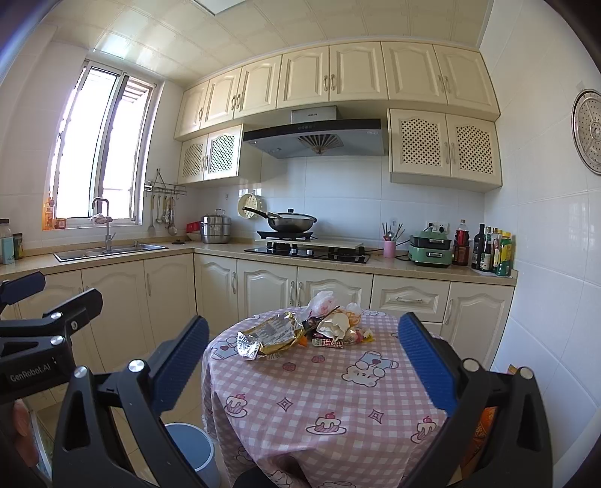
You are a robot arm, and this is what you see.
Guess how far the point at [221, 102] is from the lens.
Close to 155cm.
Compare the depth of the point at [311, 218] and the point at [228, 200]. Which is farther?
The point at [228, 200] sits farther back.
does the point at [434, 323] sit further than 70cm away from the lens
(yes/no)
yes
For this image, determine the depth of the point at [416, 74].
Looks like 100cm.
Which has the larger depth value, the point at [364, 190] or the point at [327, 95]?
The point at [364, 190] is deeper.
